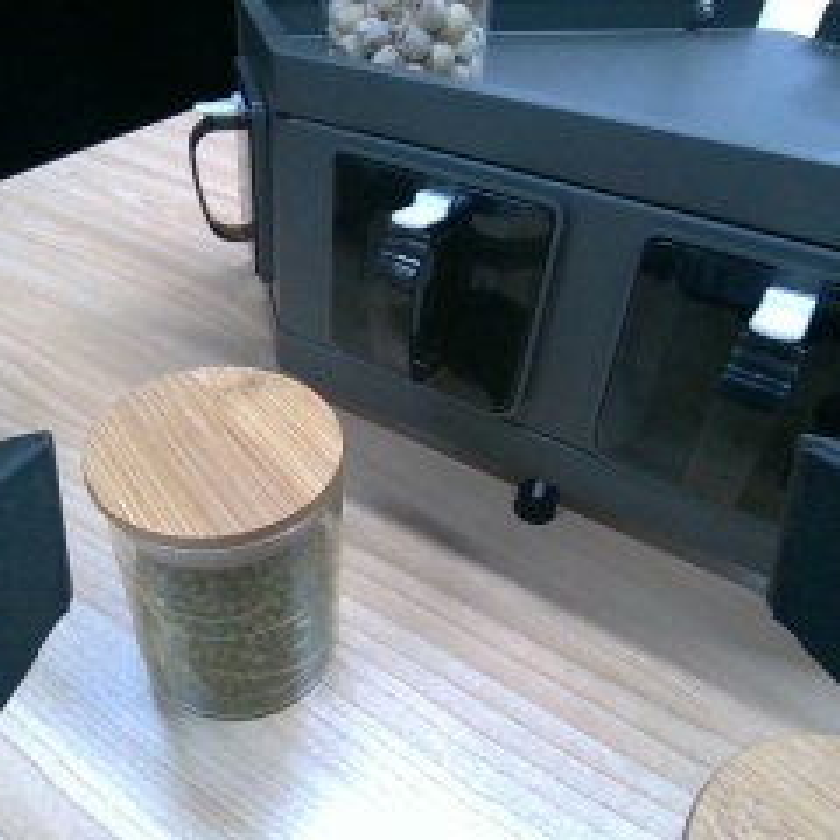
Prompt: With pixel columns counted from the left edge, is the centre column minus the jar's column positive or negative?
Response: Positive

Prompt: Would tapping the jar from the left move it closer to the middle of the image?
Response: Yes

